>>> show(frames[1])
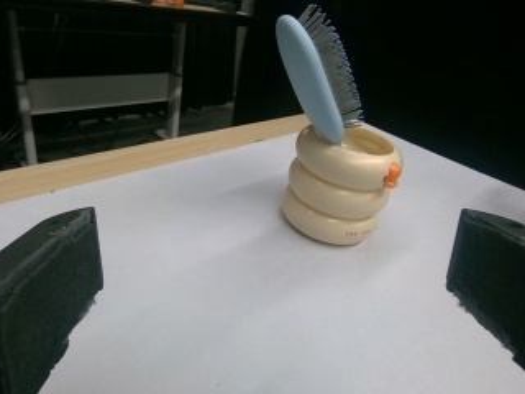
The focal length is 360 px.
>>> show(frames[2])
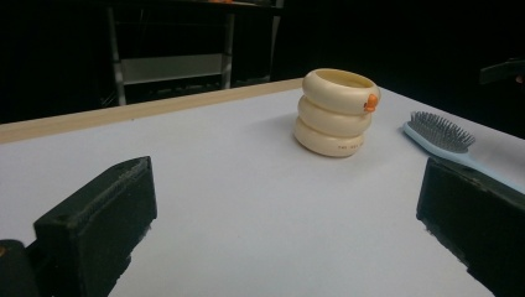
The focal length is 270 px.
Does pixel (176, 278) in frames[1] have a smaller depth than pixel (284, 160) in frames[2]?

yes

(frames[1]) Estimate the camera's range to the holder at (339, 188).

13.0 inches

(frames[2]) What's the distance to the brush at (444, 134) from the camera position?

17.3 inches

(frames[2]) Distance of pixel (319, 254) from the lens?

9.3 inches

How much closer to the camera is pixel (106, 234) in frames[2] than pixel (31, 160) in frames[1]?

54.3 inches

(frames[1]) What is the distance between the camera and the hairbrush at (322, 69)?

11.0 inches

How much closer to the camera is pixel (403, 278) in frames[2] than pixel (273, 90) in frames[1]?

54.5 inches

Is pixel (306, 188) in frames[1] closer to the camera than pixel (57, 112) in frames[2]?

yes

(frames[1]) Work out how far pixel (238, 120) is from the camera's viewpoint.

69.6 inches

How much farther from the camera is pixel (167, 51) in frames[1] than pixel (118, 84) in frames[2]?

14.2 inches

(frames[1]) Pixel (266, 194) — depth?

16.8 inches

